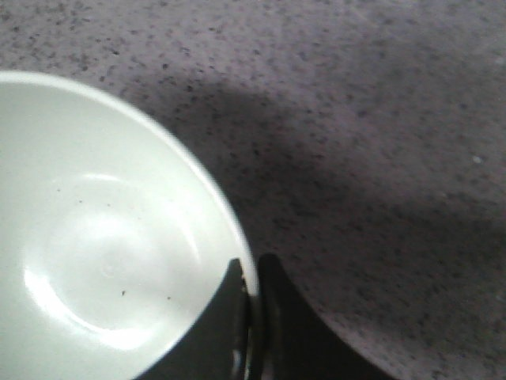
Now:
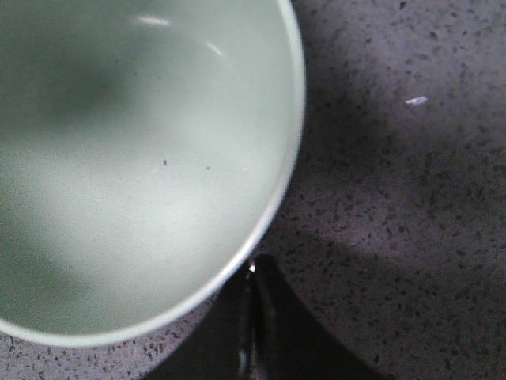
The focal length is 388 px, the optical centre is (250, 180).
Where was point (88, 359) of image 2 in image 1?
out of view
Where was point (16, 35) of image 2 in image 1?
out of view
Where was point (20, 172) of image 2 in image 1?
out of view
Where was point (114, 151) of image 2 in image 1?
out of view
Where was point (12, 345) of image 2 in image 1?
out of view
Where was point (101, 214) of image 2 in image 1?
out of view
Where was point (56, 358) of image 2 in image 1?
out of view
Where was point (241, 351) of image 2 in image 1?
on the gripper
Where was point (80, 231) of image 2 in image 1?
out of view
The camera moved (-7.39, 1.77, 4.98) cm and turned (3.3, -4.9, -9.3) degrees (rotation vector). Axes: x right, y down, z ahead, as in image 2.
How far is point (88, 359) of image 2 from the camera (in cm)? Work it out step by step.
Same point in image 1: out of view, so can't triangulate
Depth ~ 16.2 cm
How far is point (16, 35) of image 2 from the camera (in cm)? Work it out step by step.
Same point in image 1: out of view, so can't triangulate
Depth ~ 14.5 cm
